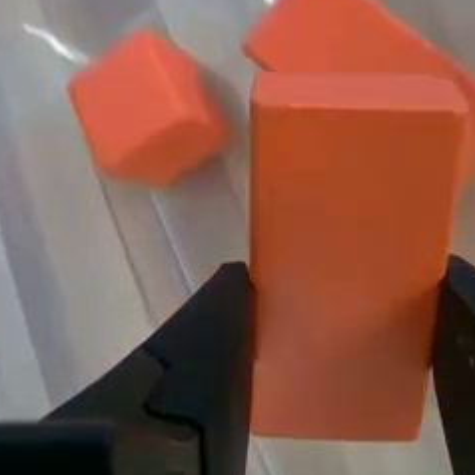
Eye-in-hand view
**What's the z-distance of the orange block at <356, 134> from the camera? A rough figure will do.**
9 centimeters

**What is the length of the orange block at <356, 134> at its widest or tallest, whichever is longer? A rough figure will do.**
6 centimeters

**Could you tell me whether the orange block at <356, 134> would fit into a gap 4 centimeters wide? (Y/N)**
Y

